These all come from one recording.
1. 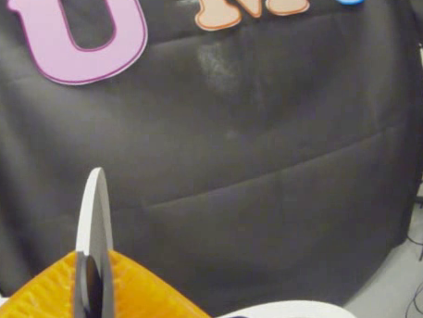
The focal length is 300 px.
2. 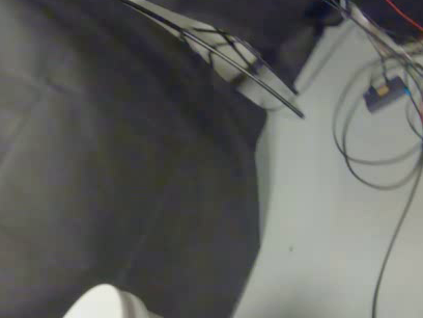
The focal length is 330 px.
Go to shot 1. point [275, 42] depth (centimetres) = 63.6
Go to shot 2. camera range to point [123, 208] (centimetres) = 63.3
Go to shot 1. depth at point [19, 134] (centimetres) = 51.3
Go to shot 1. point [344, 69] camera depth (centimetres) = 69.3
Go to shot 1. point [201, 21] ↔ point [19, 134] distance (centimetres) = 48.2
